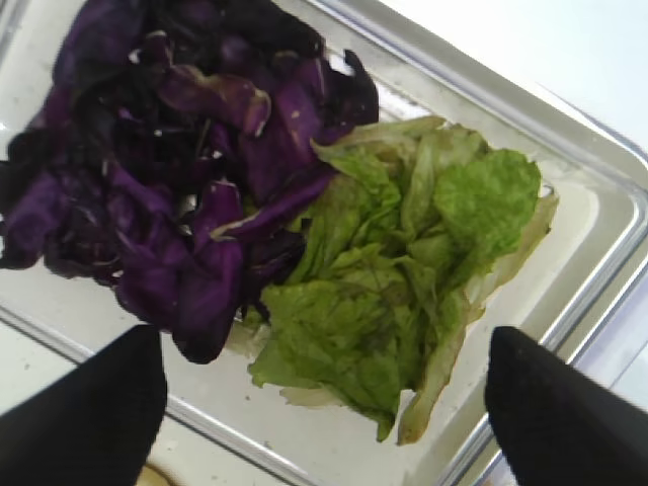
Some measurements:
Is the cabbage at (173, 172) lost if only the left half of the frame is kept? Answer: no
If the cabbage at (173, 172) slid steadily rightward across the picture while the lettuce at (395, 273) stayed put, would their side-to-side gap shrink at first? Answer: yes
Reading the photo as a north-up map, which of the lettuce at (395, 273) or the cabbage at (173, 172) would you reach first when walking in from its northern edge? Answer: the cabbage
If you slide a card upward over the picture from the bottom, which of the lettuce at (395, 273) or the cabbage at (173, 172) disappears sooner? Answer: the lettuce
